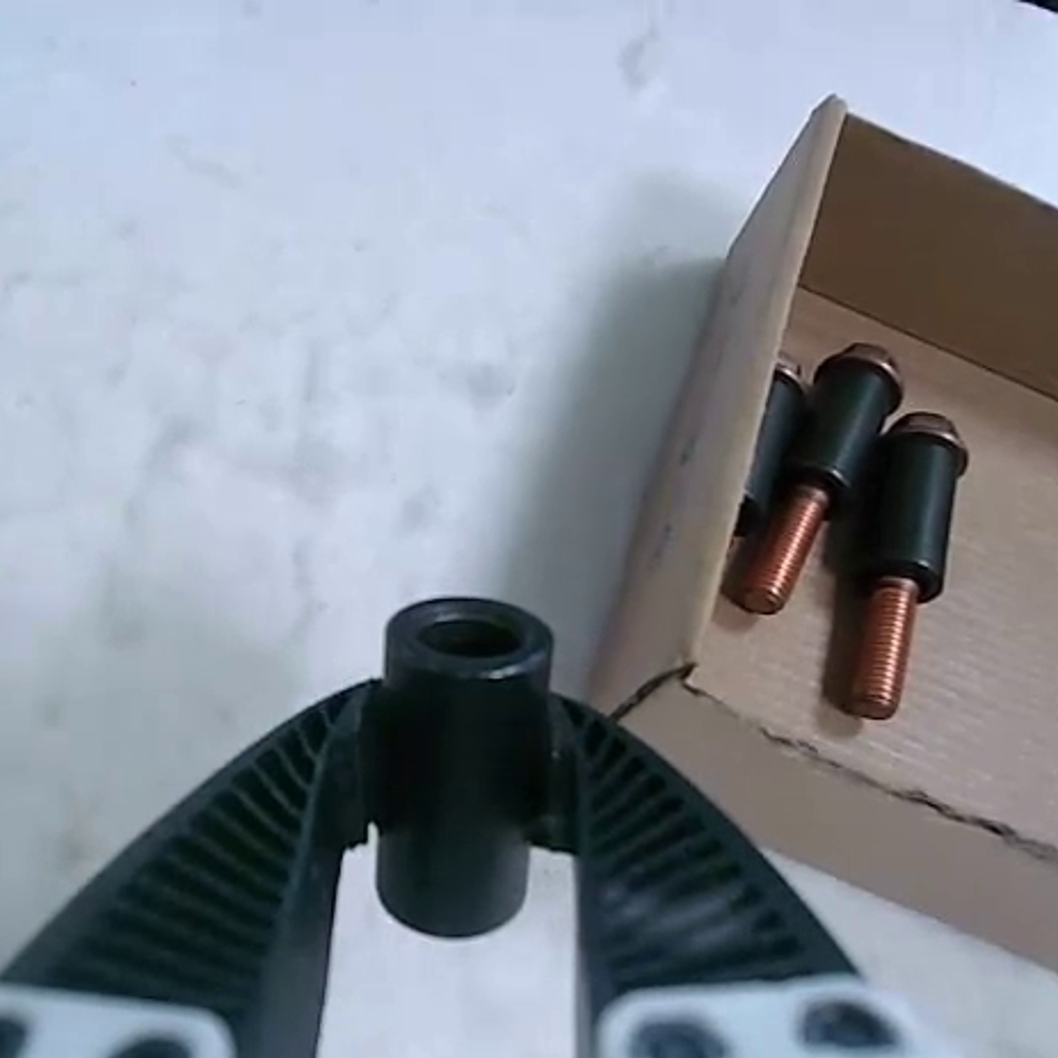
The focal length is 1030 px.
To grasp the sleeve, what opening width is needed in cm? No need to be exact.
approximately 2 cm
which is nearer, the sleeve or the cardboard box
the sleeve
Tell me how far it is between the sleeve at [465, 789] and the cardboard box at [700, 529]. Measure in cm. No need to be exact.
approximately 7 cm
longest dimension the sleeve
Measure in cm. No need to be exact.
approximately 4 cm
